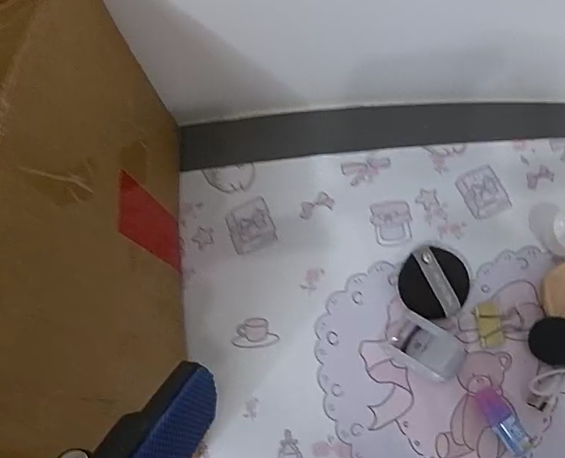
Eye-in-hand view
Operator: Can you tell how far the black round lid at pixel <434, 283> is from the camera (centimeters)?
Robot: About 29.3 centimeters
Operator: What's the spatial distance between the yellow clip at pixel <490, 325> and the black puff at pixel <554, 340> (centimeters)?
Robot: About 4.7 centimeters
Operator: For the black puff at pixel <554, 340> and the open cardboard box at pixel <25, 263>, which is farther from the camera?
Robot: The black puff
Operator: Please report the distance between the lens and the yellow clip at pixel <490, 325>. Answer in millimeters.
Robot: About 280 millimeters
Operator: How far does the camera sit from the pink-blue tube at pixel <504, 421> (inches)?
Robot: About 9.8 inches
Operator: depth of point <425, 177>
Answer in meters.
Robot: About 0.337 meters
